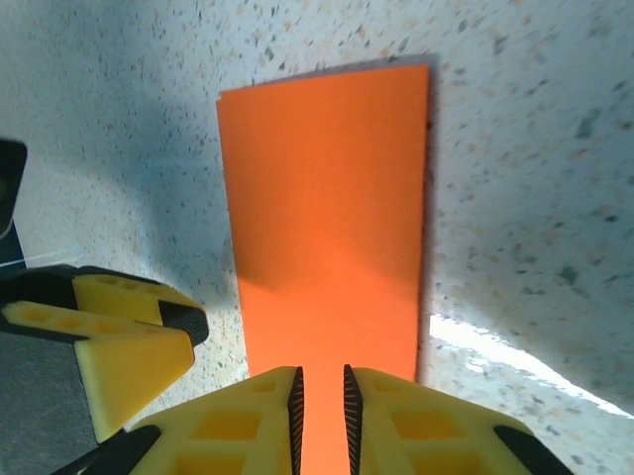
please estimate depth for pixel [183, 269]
Roughly 219 mm
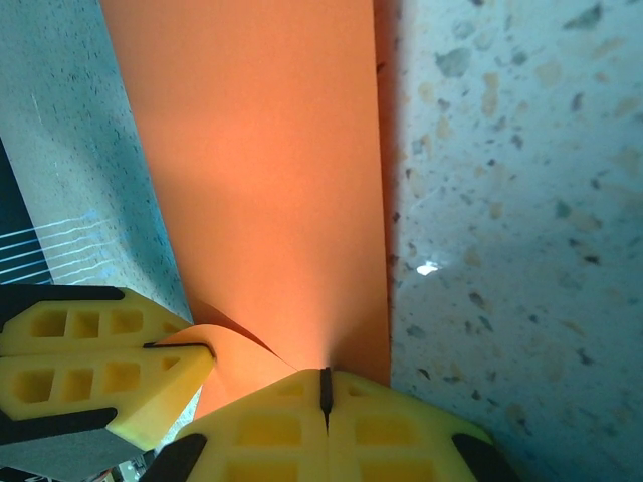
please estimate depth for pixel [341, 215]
Roughly 74 mm
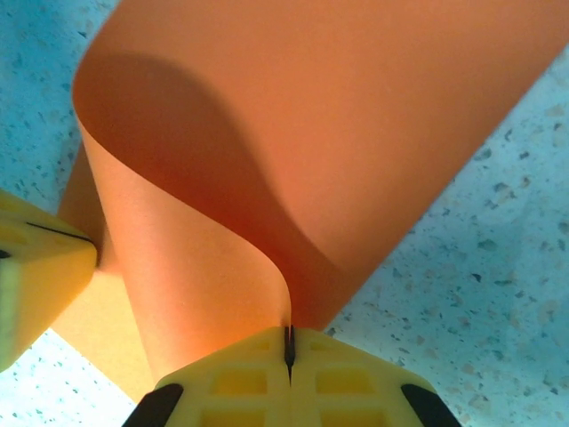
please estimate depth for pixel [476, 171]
Roughly 77 mm
